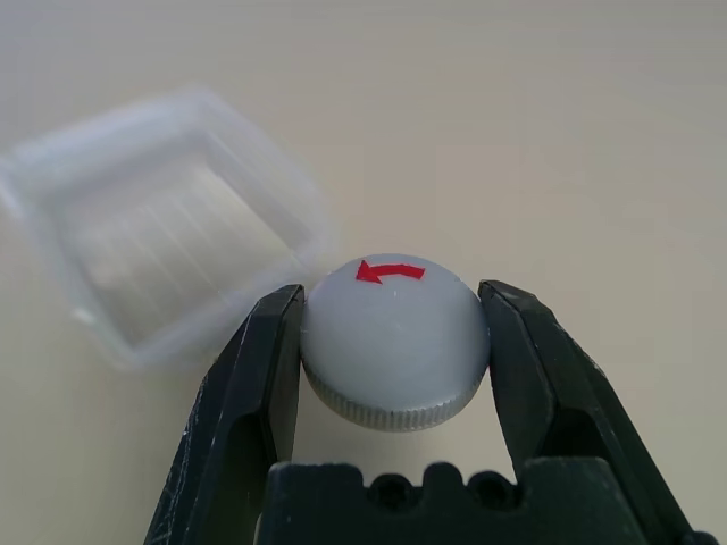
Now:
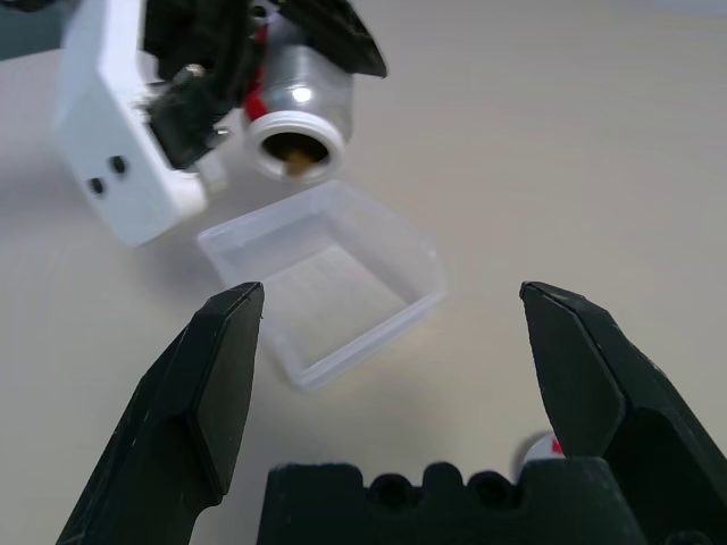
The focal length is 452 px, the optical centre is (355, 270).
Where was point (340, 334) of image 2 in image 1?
[200, 286]
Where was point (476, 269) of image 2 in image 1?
[375, 202]
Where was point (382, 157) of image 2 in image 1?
[279, 64]
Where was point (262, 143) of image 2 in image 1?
moved
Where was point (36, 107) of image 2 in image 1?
out of view
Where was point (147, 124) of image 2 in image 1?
out of view
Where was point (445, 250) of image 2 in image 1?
[341, 179]
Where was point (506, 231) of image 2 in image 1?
[415, 155]
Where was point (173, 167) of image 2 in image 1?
out of view
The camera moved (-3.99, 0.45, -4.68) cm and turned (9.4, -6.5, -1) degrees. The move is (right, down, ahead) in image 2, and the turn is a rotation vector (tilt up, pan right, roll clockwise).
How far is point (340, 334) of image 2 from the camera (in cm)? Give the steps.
In image 1: (200, 286)
Lens distortion: small
Without the rotation = (200, 286) rotated by (-9.4, 6.5, 1) degrees = (252, 357)
Disparity in x = 252 − 340 = -88 px
Pixels from centre = 252 − 355 = -103 px
Depth = (focal length × move right − pixels from centre × move ahead) ÷ disparity = (452 × (-3.99) − (-103) × (-4.68)) ÷ (-88) = (-1803.48 − 482.04) ÷ (-88) = -2285.52 ÷ (-88) = 26.0 cm
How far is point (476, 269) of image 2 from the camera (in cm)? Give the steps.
In image 1: (375, 202)
Lens distortion: small
Without the rotation = (375, 202) rotated by (-9.4, 6.5, 1) degrees = (427, 277)
Disparity in x = 427 − 476 = -49 px
Pixels from centre = 427 − 355 = 72 px
Depth = (focal length × move right − pixels from centre × move ahead) ÷ disparity = (452 × (-3.99) − 72 × (-4.68)) ÷ (-49) = (-1803.48 − (-336.96)) ÷ (-49) = -1466.52 ÷ (-49) = 29.9 cm
